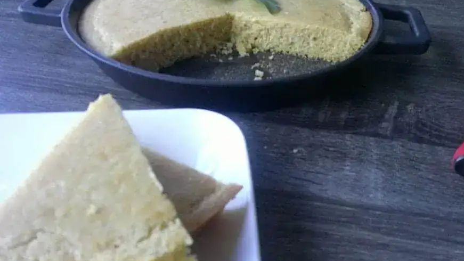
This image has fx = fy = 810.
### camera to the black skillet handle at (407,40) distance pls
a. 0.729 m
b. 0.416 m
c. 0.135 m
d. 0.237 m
a. 0.729 m

